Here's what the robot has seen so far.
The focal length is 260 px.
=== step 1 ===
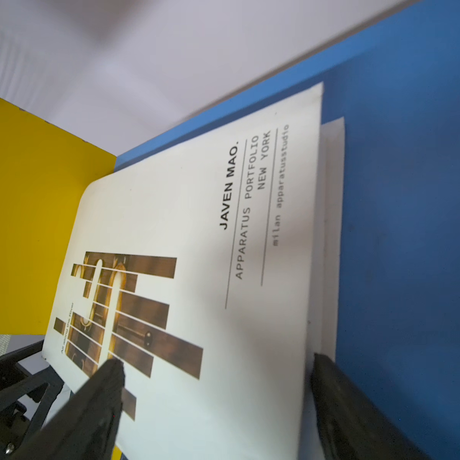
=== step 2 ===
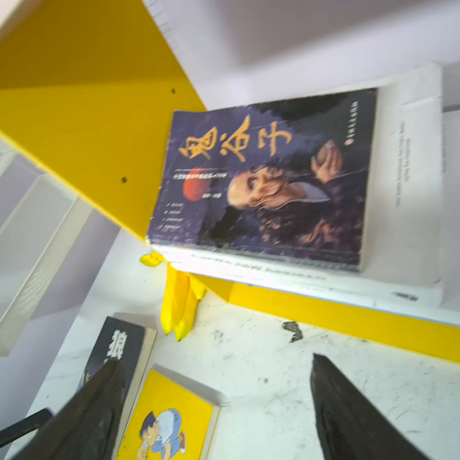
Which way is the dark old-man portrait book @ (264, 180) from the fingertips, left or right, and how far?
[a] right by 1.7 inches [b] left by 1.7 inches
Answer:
[a] right by 1.7 inches
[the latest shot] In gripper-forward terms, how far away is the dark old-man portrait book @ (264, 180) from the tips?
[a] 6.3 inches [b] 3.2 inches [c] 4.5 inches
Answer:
[a] 6.3 inches
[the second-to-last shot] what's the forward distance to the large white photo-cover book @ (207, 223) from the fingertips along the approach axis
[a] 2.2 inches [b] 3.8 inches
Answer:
[a] 2.2 inches
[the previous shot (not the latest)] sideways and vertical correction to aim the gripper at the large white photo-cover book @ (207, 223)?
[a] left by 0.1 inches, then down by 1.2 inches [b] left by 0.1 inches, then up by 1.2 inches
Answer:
[b] left by 0.1 inches, then up by 1.2 inches
